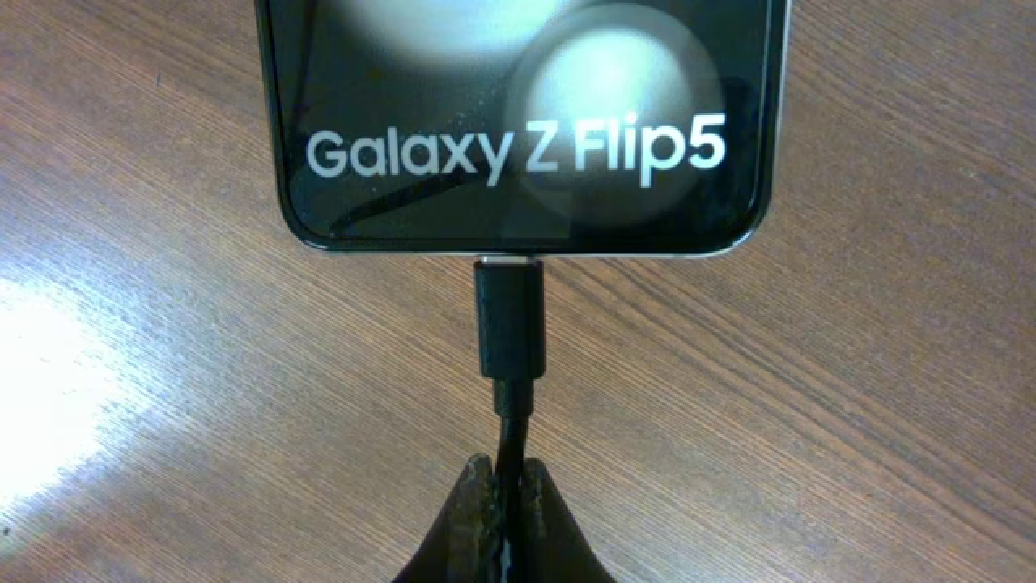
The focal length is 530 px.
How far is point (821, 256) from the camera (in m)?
0.29
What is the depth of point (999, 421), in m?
0.28
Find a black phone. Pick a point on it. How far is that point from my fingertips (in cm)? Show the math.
Where the fingertips would meet: at (512, 483), depth ≈ 9.5 cm
Black phone: at (497, 127), depth ≈ 7.1 cm
Ahead = object depth − fingertip depth = 7.1 − 9.5 = -2.4 cm
Right of the fingertips ≈ -0.2 cm
Down from the fingertips ≈ -5.7 cm
Distance = √(ahead² + right² + down²) = √((-2.4)² + (-0.2)² + (-5.7)²) = 6.2 cm
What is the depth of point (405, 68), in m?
0.07
